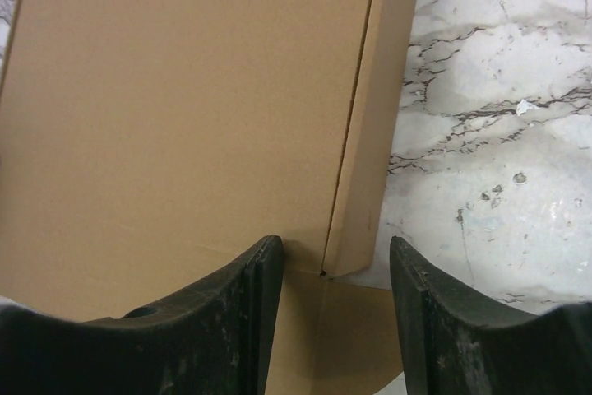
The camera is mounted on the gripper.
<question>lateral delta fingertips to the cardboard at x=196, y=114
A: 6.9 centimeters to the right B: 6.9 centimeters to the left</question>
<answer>B</answer>
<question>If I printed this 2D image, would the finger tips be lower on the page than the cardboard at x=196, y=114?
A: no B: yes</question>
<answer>B</answer>
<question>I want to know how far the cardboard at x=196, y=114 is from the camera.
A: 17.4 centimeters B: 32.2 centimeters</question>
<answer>A</answer>
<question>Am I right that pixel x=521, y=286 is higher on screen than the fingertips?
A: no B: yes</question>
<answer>A</answer>
